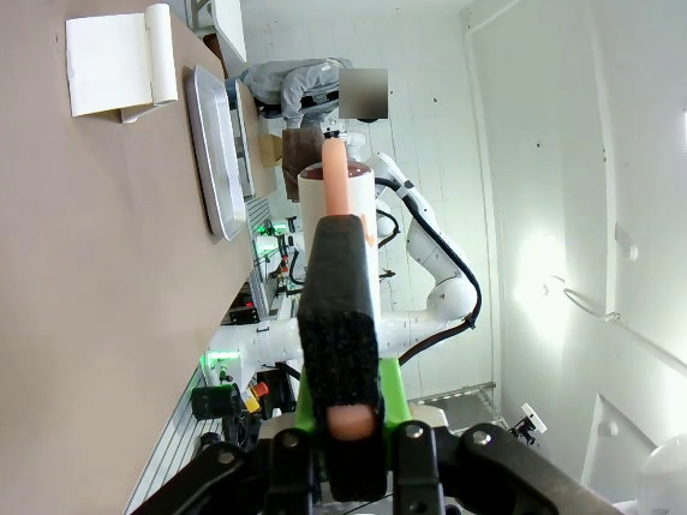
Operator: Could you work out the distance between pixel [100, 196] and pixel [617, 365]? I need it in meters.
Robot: About 2.98 metres, straight-line.
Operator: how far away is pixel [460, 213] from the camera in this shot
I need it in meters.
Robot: 4.09 metres.
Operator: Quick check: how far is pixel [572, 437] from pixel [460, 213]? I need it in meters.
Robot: I'd say 2.32 metres.
